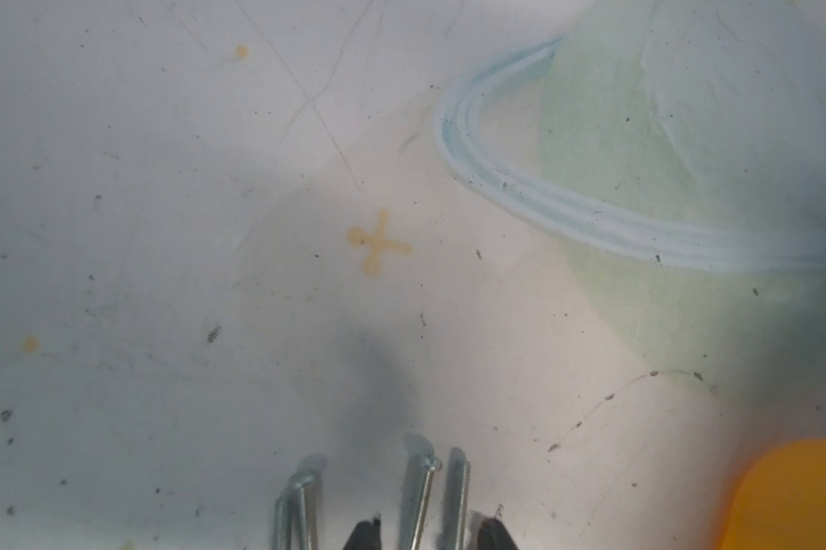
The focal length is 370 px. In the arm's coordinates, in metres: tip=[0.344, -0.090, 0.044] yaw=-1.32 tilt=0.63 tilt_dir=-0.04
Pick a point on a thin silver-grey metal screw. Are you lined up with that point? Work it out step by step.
Thin silver-grey metal screw: pixel (426, 463)
Spot straight below the gripper: (408, 485)
Error right in the image ≈ 0.007 m
Error up in the image ≈ 0.007 m
Image right, in the arm's axes = (cos(yaw), sin(yaw)) = (cos(-1.32), sin(-1.32)) = (0.248, -0.969)
Image up, in the arm's axes = (-sin(yaw), cos(yaw)) = (0.969, 0.248)
Move = error right · image right + error up · image up = 0.007 · (0.248, -0.969) + 0.007 · (0.969, 0.248) = (0.009, -0.005) m
Target = tip + move = (0.344, -0.090) + (0.009, -0.005) = (0.353, -0.095) m
Length of the move = √(0.009² + (-0.005)²) = 0.010 m
Lined up (within 0.02 m)? 0.010 < 0.02, so yes
